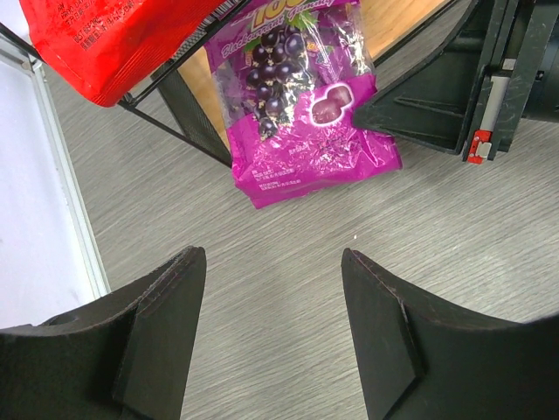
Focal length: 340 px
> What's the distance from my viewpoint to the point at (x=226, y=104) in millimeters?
Around 276 mm.
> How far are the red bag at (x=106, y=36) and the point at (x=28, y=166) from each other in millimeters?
Around 395 mm.
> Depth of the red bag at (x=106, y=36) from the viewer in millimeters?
Around 146 mm.
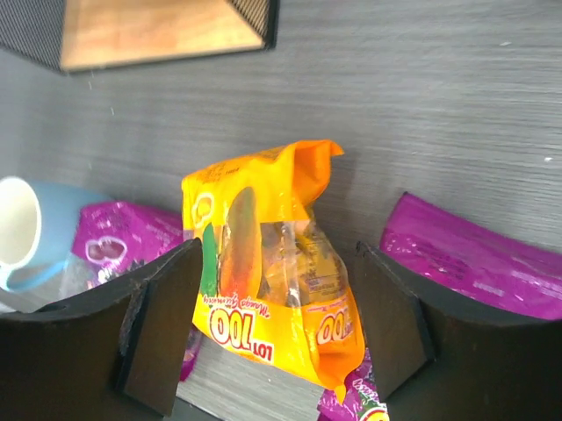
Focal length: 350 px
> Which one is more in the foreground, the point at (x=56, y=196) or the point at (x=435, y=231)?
The point at (x=435, y=231).
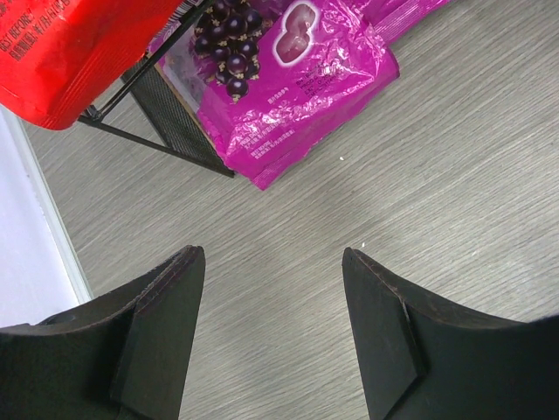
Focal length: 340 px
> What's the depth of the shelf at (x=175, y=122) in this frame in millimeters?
Around 266 mm.
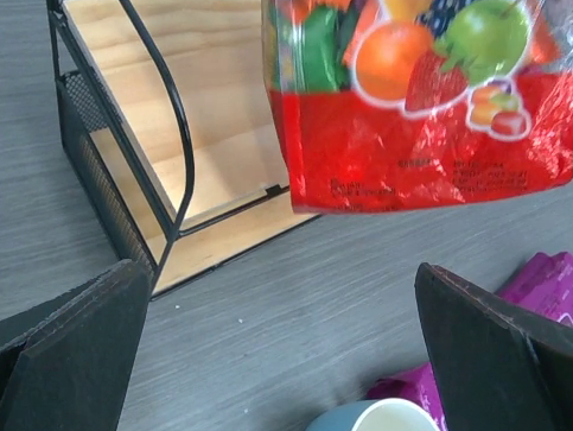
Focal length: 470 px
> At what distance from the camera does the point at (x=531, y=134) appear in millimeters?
Around 194 mm.
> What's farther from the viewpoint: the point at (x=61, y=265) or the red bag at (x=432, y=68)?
The point at (x=61, y=265).
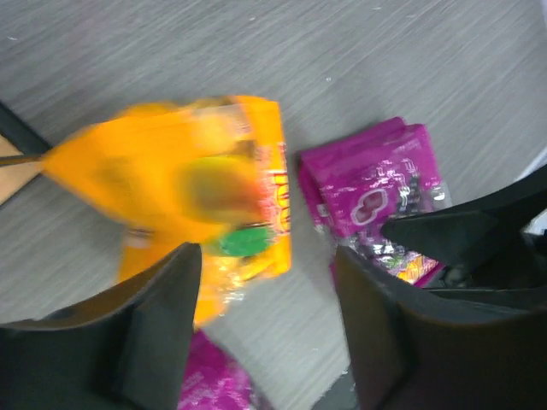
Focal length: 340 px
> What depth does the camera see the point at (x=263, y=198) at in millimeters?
Around 229 mm.
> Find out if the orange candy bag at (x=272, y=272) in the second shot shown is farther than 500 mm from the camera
No.
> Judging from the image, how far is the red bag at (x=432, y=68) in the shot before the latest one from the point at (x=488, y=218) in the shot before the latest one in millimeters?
Around 432 mm.
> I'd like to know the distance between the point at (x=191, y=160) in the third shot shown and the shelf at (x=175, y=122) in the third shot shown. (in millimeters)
Around 43 mm.
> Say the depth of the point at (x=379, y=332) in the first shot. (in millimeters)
Around 95 mm.
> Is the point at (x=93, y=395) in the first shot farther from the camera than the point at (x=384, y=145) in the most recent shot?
No.
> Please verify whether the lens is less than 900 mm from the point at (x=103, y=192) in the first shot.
Yes.
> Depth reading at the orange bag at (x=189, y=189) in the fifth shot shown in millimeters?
Around 196 mm.
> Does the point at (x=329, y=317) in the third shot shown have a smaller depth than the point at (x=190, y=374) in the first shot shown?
Yes.
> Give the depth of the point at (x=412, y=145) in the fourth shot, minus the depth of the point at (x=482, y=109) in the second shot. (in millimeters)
-62 mm.
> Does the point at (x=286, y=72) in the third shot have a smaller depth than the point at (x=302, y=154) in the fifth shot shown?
Yes.
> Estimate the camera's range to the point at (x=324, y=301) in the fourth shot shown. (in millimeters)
Around 442 mm.
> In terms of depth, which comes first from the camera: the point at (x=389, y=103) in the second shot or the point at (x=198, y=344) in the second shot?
The point at (x=389, y=103) in the second shot.
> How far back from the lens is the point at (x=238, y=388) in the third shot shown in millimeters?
Around 301 mm.
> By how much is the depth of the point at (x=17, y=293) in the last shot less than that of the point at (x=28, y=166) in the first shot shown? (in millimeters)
207 mm.
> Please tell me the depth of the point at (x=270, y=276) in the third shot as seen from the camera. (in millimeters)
Around 298 mm.
